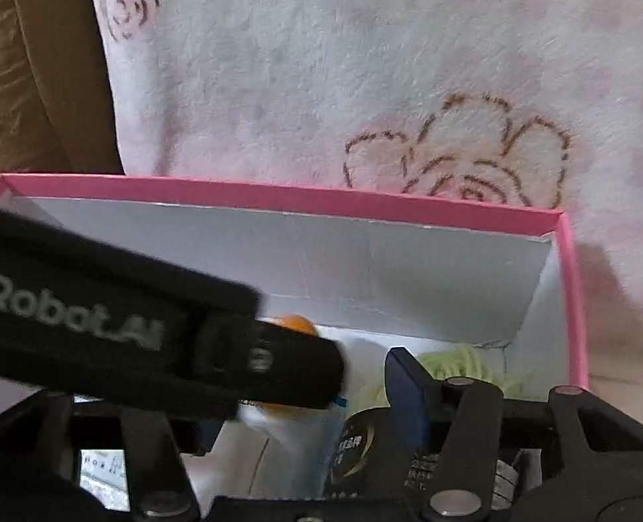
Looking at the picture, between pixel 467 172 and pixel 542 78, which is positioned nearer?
pixel 542 78

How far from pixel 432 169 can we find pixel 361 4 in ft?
0.22

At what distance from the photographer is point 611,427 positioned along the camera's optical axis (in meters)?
0.08

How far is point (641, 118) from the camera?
0.462ft

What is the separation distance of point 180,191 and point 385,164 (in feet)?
0.27

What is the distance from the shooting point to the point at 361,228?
18.0 cm

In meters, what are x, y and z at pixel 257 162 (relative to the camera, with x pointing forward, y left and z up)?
(0.200, 0.026, 0.041)

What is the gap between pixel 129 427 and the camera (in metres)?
0.08

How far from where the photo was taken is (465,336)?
22.6 centimetres

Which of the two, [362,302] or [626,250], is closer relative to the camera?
[626,250]

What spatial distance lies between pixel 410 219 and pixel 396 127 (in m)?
0.03

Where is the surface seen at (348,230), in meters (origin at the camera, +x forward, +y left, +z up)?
(0.183, -0.010, 0.011)

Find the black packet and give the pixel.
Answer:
[360, 454]

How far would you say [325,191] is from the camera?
0.17 meters

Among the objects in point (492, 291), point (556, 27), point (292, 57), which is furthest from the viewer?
point (492, 291)

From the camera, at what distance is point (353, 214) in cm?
17.7

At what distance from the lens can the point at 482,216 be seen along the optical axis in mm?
164

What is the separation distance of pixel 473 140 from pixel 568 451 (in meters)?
0.12
